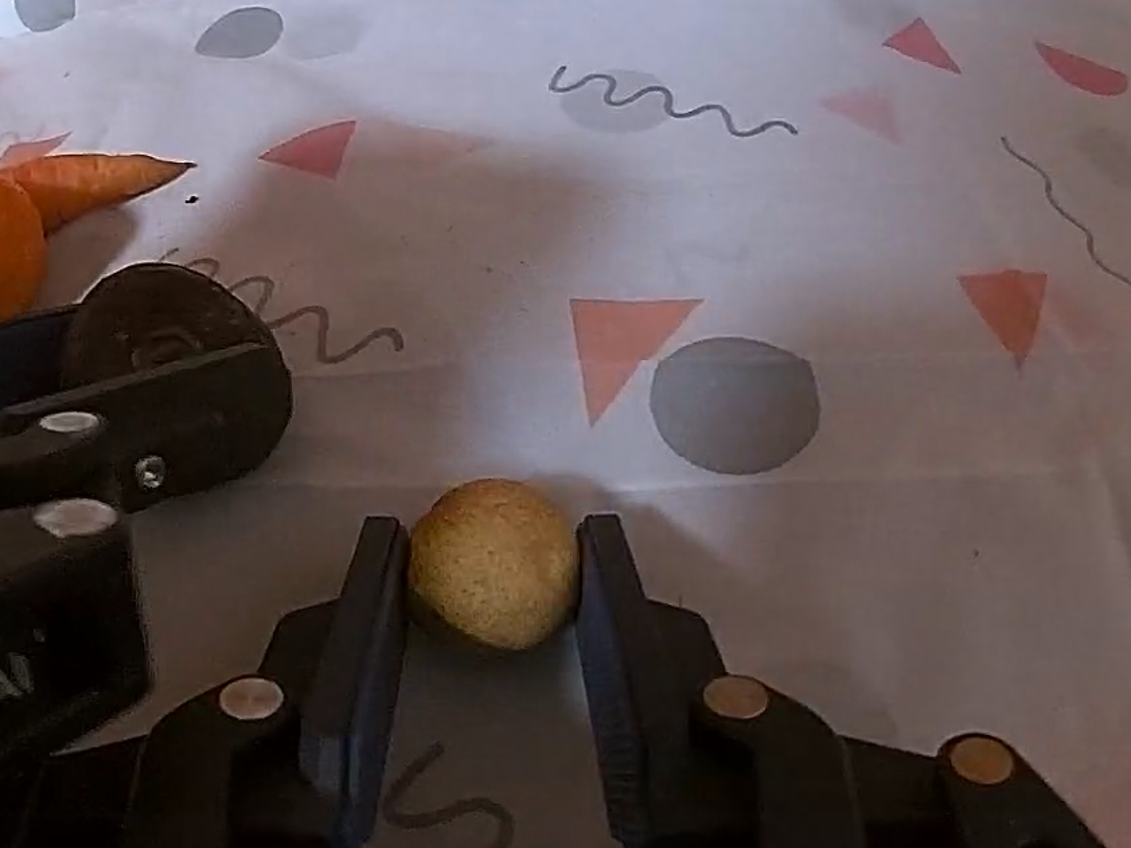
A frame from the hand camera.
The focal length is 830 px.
<question>If someone named the wrong side of the small tan fruit seen at (495, 561) for the carrot seen at (70, 186) from the camera's view, which side would the error say: left or right?</question>
<answer>Right</answer>
<question>If the small tan fruit seen at (495, 561)'s image x-coordinate (increasing rightward) were mistakenly reported using the carrot seen at (70, 186)'s, would the value be too large or too small?</question>
<answer>Too small</answer>
